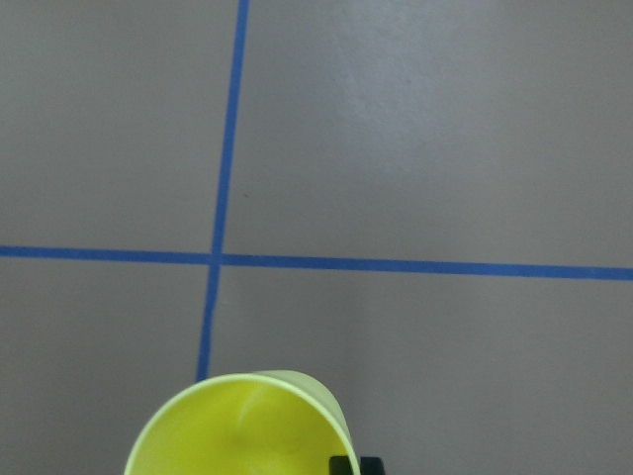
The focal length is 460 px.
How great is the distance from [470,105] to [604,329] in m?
0.215

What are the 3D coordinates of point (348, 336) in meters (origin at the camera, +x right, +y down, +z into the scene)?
(0.026, 0.083, 0.376)

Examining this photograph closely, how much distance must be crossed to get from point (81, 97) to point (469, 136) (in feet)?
1.167

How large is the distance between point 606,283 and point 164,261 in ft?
1.208

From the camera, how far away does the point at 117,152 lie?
0.414m

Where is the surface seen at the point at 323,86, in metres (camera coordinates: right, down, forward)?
(0.007, -0.135, 0.411)

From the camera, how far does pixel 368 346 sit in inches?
14.70

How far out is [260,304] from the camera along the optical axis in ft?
1.261

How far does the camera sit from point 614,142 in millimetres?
387

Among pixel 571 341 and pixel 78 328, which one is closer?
pixel 571 341

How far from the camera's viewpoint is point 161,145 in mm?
412

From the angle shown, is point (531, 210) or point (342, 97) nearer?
point (531, 210)

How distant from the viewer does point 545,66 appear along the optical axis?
0.401 meters

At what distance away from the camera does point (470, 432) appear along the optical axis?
0.358m

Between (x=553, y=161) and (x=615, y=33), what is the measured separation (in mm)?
134

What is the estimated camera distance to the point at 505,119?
0.396 metres

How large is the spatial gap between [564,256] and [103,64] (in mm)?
446

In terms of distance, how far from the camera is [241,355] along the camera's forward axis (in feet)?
1.242

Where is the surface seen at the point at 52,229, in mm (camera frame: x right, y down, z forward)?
(-235, -6, 406)

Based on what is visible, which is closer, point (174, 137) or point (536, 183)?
point (536, 183)

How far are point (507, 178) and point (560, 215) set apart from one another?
5.2 centimetres
